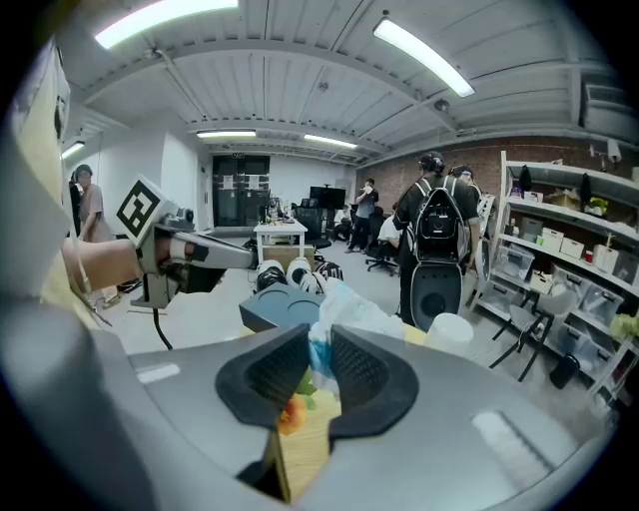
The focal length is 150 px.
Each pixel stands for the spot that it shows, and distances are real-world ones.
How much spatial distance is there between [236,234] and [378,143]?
15.469ft

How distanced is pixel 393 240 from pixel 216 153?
213.99 inches

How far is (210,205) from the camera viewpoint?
3.982 m

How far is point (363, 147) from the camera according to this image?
3.226 metres

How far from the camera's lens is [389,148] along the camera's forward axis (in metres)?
3.398

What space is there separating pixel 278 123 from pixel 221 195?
298.8 cm

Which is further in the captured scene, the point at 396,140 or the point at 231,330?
the point at 396,140

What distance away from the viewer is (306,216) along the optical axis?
2.508 m

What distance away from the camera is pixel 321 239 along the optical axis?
2.544 metres

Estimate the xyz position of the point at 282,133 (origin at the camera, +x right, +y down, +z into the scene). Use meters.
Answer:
(-1.029, -2.939, 3.101)

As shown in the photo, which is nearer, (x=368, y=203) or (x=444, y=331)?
(x=444, y=331)

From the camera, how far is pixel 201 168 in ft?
9.995

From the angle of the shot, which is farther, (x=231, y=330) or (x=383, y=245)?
(x=383, y=245)

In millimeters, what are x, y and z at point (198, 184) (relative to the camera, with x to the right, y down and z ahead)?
(-3235, -1742, 3028)

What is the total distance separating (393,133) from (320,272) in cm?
342.8

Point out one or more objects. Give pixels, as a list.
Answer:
- packet (345, 306)

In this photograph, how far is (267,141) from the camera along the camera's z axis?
326.0cm

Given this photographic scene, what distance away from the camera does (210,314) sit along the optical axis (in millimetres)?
1245
